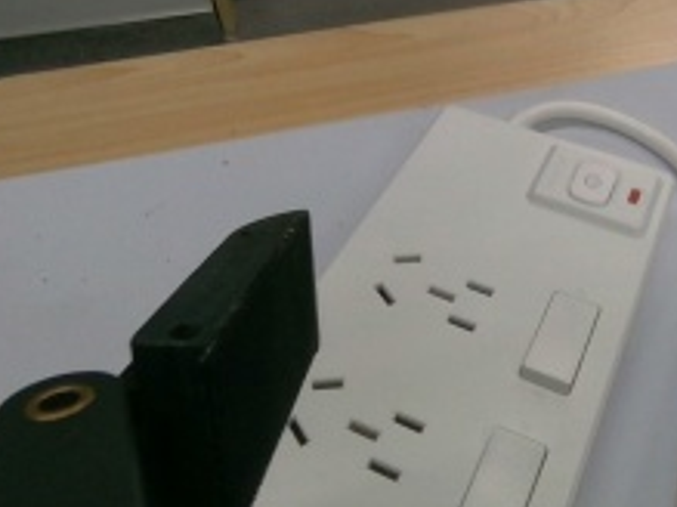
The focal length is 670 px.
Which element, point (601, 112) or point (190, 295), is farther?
point (601, 112)

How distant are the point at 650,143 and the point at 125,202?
0.198m

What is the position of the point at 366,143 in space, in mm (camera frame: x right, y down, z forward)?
(12, -43, 265)

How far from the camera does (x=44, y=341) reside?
0.744ft

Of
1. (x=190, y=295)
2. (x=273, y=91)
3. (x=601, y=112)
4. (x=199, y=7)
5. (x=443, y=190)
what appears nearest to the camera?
(x=190, y=295)

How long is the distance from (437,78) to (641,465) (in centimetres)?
20.6

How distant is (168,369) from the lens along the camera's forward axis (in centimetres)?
7.3

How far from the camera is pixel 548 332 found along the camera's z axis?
0.572 ft

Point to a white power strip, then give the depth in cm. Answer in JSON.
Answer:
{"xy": [465, 353], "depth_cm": 17.6}

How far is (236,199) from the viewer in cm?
25.5

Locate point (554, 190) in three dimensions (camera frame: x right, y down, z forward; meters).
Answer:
(0.069, -0.020, 0.205)

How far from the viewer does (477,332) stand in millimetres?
179

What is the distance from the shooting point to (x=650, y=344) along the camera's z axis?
197mm

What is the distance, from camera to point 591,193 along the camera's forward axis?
20.2cm

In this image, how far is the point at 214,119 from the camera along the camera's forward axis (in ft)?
1.043

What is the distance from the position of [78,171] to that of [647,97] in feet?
0.752

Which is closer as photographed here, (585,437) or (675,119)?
(585,437)

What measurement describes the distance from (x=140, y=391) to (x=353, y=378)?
0.106 meters
